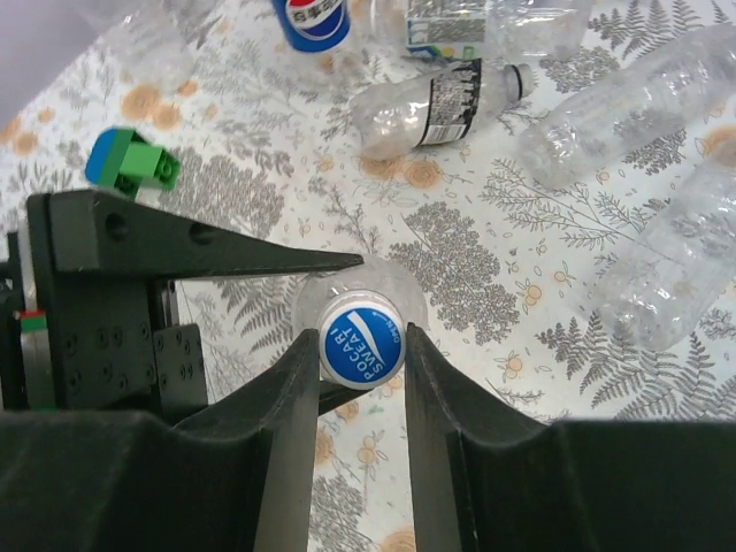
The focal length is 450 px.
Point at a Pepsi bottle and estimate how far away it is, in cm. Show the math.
Pixel: (320, 37)
Endpoints: (291, 49), (352, 32)
Span in the image = √((352 - 291)² + (49 - 32)²) = 63 px
True span ≈ 5.4 cm
Distance from the camera = focal length · true span / span in the image = 450 · 5.4 / 63 = 38.6 cm
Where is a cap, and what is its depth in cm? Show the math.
Pixel: (361, 324)
Endpoints: (362, 291), (362, 389)
Span in the image = 389 - 291 = 98 px
True span ≈ 3.2 cm
Distance from the camera = focal length · true span / span in the image = 450 · 3.2 / 98 = 14.7 cm
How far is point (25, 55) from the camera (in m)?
0.52
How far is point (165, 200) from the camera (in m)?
0.44
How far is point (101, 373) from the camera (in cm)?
13.1
